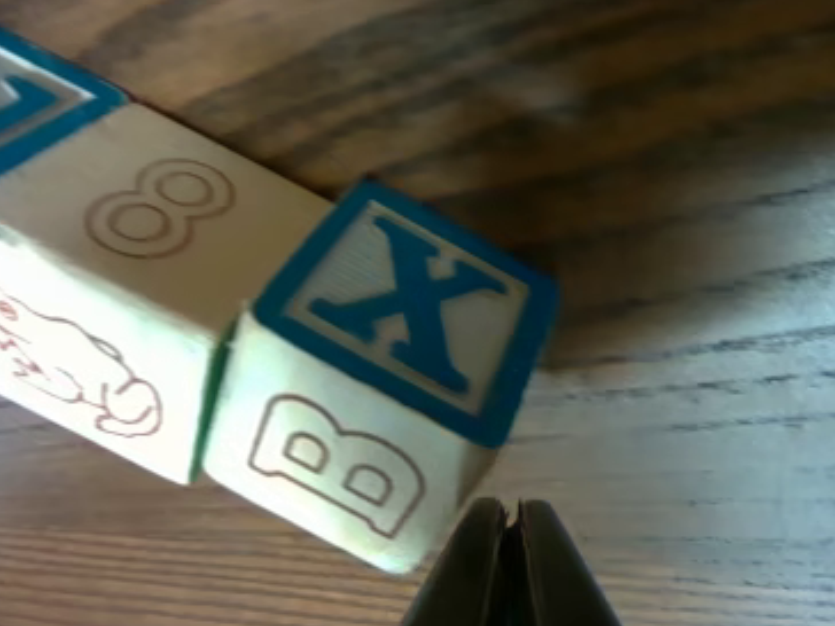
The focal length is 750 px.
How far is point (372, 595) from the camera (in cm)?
15.8
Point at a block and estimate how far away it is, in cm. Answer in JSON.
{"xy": [393, 329], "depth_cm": 8.1}
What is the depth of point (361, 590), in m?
0.158
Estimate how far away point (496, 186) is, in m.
0.092
